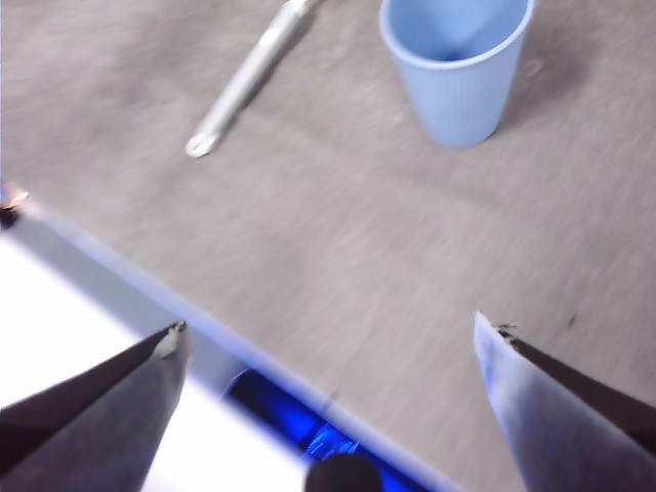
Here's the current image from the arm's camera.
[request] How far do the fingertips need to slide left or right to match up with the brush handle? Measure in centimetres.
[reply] 7.9 cm to the left.
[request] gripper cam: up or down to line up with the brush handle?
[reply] Up.
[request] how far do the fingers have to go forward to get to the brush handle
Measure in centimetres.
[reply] 32.2 cm.
